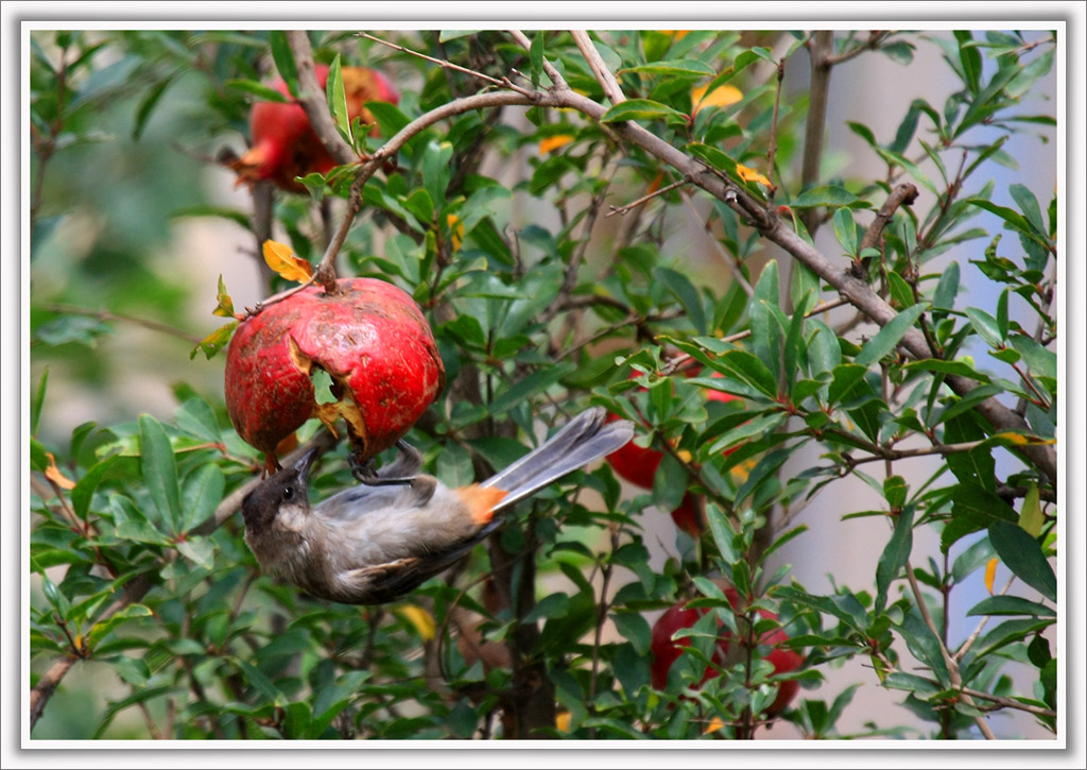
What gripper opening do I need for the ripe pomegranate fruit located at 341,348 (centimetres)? Close to 8.9 cm.
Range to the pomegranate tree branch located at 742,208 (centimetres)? Around 80.2 cm.
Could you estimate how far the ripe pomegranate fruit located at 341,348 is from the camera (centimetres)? 74.8 cm.
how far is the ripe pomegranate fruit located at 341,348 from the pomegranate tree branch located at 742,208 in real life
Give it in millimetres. About 191 mm.
